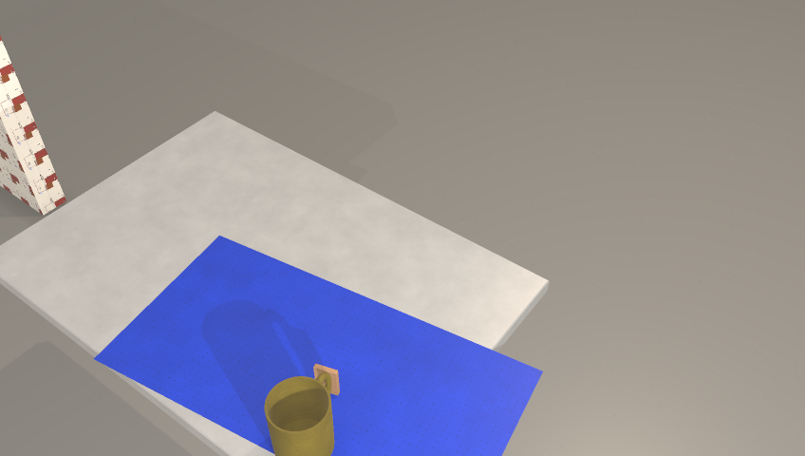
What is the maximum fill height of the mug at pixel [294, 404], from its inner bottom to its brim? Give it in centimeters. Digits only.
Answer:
9.8
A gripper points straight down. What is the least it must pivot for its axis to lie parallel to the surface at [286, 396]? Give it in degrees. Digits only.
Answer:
0
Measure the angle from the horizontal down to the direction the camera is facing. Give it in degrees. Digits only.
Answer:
44
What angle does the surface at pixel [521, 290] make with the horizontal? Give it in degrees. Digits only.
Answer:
0
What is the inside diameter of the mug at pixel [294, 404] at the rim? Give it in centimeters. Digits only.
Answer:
8.2
